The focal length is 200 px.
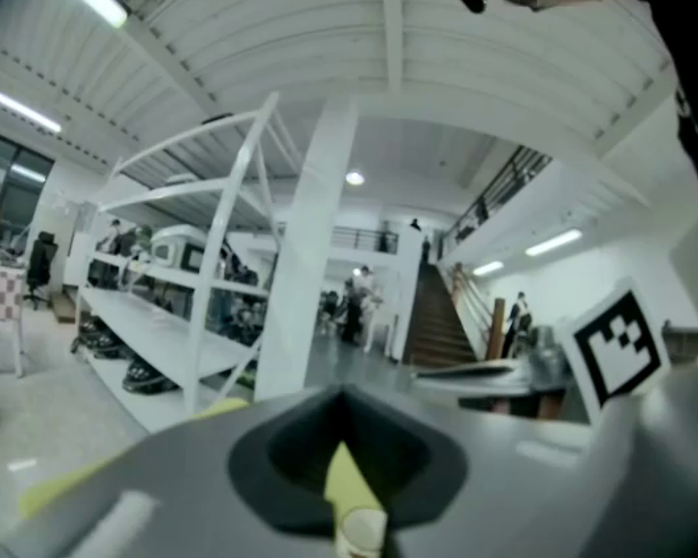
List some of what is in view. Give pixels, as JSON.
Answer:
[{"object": "cup", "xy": [363, 538]}]

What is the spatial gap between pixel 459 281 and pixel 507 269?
1.268 meters

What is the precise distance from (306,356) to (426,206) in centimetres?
660.9

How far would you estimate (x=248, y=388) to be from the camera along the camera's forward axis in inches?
44.89

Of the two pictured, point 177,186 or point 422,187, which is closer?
point 177,186

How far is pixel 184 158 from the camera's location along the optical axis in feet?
3.532

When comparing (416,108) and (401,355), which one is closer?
(416,108)

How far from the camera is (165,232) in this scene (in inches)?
31.18

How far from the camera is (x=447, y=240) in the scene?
6.426 metres

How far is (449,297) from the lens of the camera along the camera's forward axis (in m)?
4.518

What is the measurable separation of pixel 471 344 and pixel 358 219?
5.371 meters

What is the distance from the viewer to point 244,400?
1037mm

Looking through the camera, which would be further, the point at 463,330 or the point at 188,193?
the point at 463,330

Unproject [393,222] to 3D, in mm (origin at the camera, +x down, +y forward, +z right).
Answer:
(-2026, 6921, 1603)

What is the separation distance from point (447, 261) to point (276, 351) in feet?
18.386

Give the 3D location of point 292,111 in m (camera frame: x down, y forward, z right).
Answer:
(-1.573, 1.509, -0.506)

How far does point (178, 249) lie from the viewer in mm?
775

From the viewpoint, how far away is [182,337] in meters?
0.998
